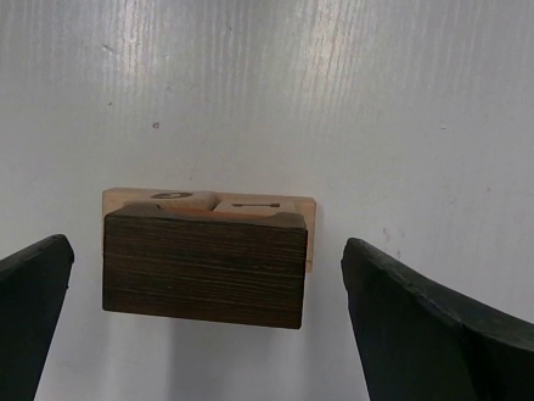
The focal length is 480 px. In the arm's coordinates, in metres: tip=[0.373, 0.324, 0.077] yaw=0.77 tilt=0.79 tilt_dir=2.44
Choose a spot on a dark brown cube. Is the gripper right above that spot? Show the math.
Dark brown cube: pixel (220, 267)
Going straight down, the gripper lands at: (204, 248)
Offset right in the image ≈ 0.007 m
Offset up in the image ≈ -0.003 m
Image right, in the arm's axes = (cos(yaw), sin(yaw)) = (cos(0.77), sin(0.77)) = (0.718, 0.696)
Image up, in the arm's axes = (-sin(yaw), cos(yaw)) = (-0.696, 0.718)
Move = offset right × image right + offset up × image up = 0.007 × (0.718, 0.696) + (-0.003) × (-0.696, 0.718) = (0.007, 0.003) m
Target = tip + move = (0.373, 0.324) + (0.007, 0.003) = (0.380, 0.327) m
Length of the move = √(0.007² + 0.003²) = 0.008 m
Lined up (within 0.02 m)? 0.008 < 0.02, so yes
